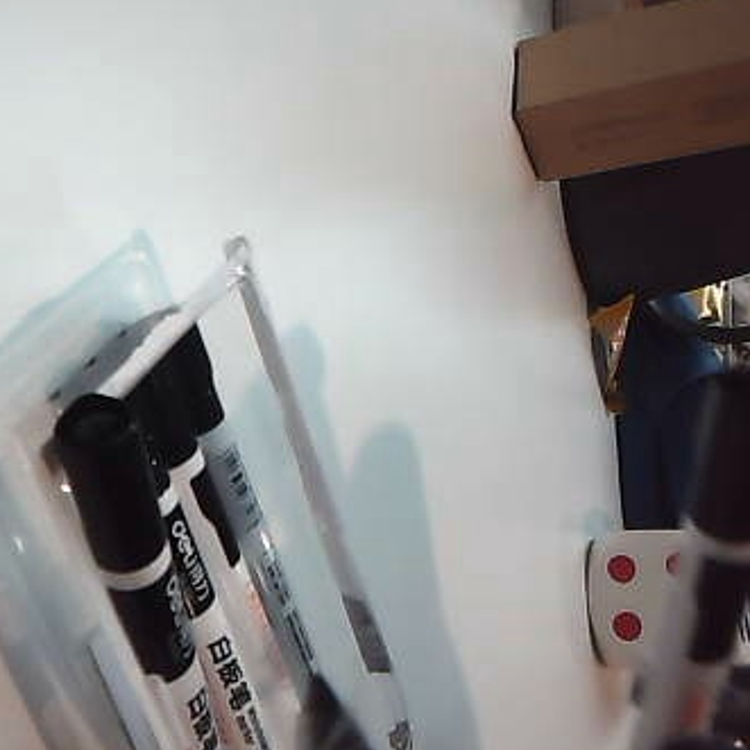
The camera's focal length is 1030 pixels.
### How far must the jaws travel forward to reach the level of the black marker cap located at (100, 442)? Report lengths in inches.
3.2

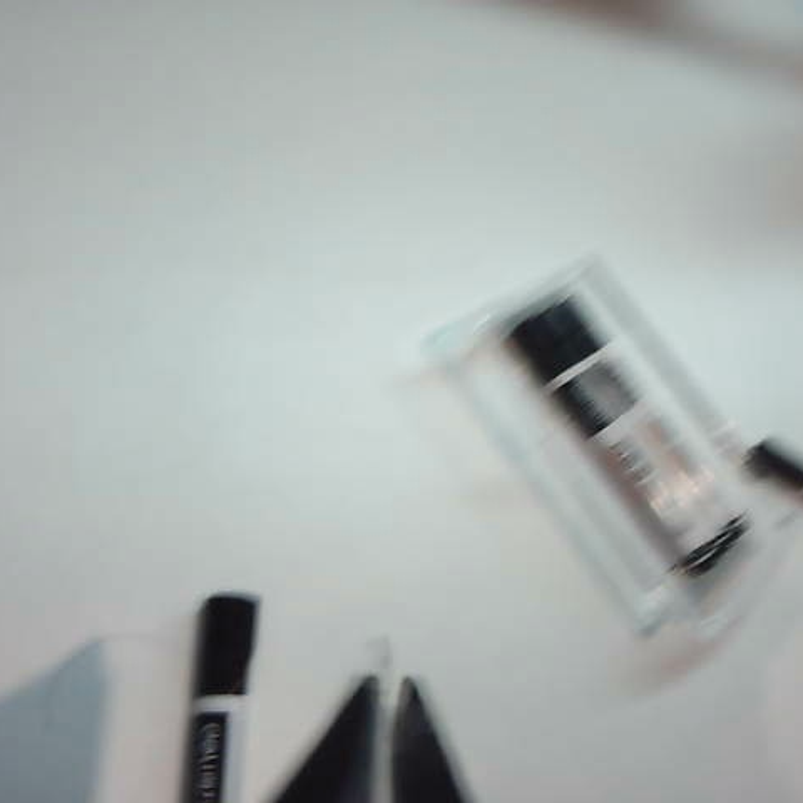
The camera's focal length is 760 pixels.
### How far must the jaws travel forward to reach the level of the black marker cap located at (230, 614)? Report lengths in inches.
4.8

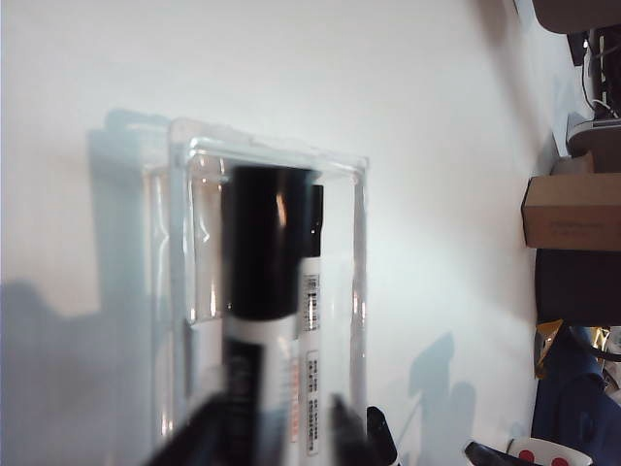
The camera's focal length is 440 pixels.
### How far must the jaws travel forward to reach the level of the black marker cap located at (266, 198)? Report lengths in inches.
3.3

